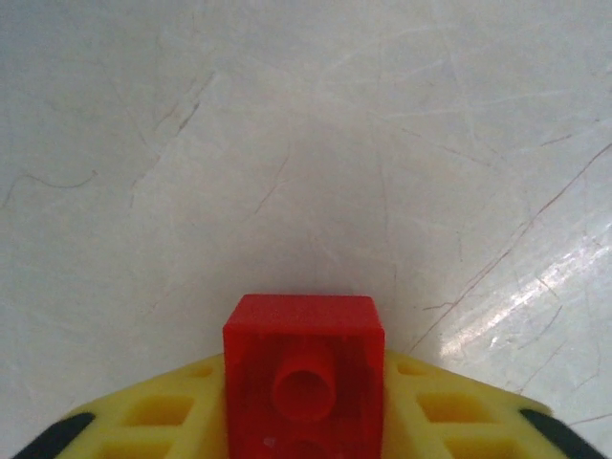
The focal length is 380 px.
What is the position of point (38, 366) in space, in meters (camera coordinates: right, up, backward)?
(-0.076, -0.039, -0.107)

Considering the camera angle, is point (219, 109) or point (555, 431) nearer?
point (555, 431)

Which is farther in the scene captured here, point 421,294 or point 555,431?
point 421,294

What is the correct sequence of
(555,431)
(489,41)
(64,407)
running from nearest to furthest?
1. (555,431)
2. (489,41)
3. (64,407)

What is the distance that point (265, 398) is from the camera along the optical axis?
0.250 feet

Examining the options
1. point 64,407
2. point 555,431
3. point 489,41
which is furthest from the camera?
point 64,407

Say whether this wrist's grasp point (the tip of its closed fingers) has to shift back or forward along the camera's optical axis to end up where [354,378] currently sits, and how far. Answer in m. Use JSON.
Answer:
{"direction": "back", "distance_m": 0.017}

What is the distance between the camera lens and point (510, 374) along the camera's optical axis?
0.311 ft

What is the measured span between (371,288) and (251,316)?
32 mm

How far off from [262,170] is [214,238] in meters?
0.021

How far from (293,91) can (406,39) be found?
0.091ft

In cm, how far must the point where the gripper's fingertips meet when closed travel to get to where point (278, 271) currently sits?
2.6

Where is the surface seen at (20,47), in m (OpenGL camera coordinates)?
(-0.069, 0.045, -0.092)

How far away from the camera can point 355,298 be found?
92mm

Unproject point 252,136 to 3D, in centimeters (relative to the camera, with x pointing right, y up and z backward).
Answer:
(-1.1, 2.3, -9.0)

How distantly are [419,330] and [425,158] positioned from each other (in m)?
0.043

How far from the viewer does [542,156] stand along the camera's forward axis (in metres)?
0.085

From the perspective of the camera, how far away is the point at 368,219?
0.091m

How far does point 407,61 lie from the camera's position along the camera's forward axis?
84 millimetres

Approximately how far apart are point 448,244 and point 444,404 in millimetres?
37

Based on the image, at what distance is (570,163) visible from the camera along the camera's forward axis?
8.5 cm

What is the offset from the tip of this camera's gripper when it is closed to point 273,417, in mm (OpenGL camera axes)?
(-6, -3, 16)

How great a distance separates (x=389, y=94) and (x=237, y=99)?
3.6 centimetres

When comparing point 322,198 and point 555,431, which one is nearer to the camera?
point 555,431

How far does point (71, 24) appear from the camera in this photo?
8.9cm

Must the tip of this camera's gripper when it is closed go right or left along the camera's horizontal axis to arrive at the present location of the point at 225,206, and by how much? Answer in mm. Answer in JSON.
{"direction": "left", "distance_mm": 20}

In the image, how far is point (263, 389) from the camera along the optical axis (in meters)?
0.076
